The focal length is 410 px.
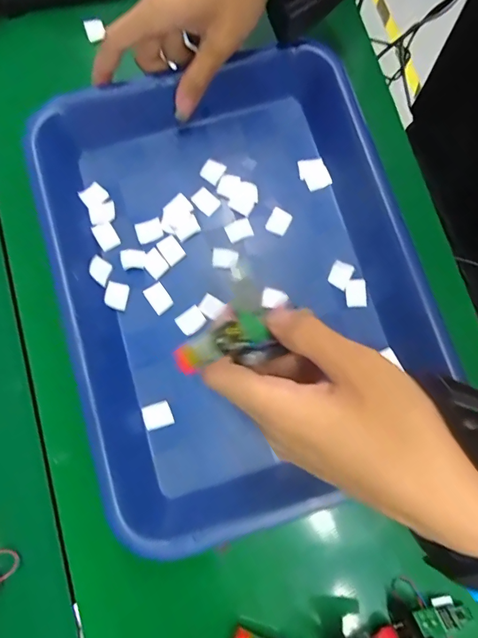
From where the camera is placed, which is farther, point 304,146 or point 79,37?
point 79,37

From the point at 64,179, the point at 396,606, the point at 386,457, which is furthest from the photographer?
the point at 64,179

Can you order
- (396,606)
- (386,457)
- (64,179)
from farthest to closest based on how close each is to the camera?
(64,179) → (396,606) → (386,457)

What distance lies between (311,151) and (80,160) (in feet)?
0.623

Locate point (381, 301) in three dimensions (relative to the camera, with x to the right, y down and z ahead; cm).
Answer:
(11.6, -1.5, 33.7)

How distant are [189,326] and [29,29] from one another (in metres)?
0.306

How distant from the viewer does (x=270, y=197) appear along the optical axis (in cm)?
33.4

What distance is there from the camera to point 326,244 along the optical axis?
0.326m

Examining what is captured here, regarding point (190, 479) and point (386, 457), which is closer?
point (386, 457)

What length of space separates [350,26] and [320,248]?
0.610ft

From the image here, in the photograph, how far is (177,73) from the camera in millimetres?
323

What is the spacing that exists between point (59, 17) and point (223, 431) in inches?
15.25

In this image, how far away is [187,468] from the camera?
0.295m

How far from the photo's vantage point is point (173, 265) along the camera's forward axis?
32.3 cm

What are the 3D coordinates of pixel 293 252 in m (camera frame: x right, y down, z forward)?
(0.043, -0.052, 0.325)

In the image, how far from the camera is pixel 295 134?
1.127 ft

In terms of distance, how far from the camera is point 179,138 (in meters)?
0.346

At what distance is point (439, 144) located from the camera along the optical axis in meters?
0.411

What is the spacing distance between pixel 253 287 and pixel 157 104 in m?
0.166

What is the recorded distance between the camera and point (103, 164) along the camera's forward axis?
0.341m

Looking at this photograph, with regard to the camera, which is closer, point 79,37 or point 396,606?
point 396,606

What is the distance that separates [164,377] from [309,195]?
184mm

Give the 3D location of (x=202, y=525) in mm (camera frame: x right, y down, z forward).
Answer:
(-23, 133, 266)
